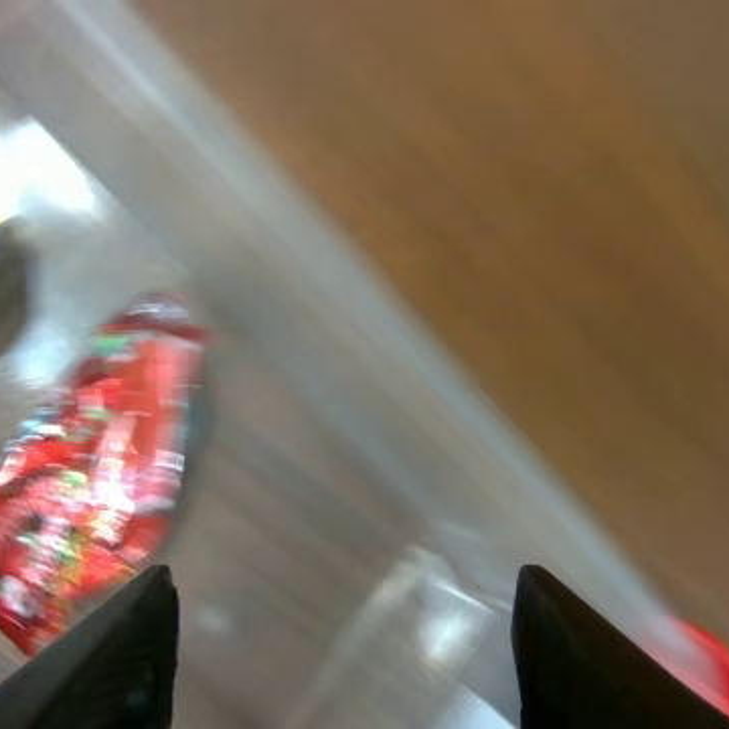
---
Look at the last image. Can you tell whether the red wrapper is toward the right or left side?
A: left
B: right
A
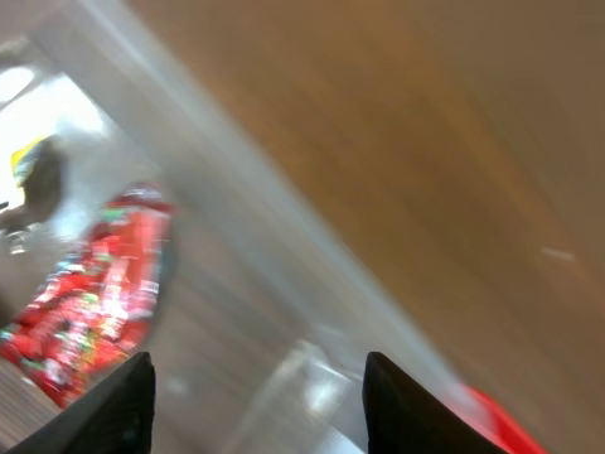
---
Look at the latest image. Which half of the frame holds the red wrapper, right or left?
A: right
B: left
B
